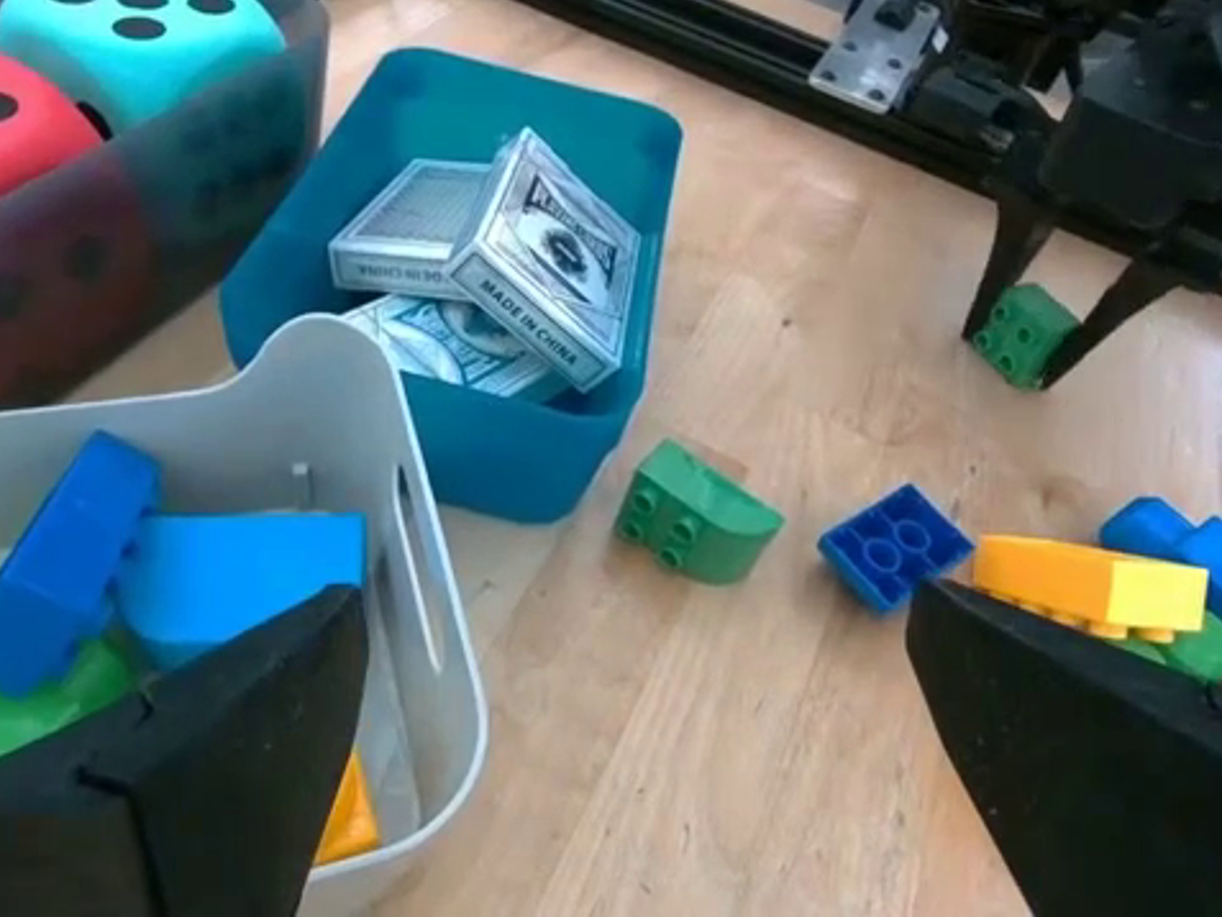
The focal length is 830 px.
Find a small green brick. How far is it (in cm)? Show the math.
Position in the image: (1031, 324)
Edges: (1000, 373), (1049, 295)
Size in pixels = √((1049 − 1000)² + (373 − 295)²) = 92 px
Actual size ≈ 3.9 cm
Distance = focal length × actual size / size in pixels = 830 × 3.9 / 92 = 35.2 cm
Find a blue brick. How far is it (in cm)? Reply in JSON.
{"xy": [895, 546], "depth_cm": 28.2}
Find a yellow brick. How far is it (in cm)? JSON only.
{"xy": [1118, 587], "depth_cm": 24.2}
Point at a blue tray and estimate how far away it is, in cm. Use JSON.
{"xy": [439, 108], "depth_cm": 35.6}
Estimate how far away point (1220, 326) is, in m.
0.444
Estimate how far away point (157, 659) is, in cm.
21.2
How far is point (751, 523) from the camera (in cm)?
26.8
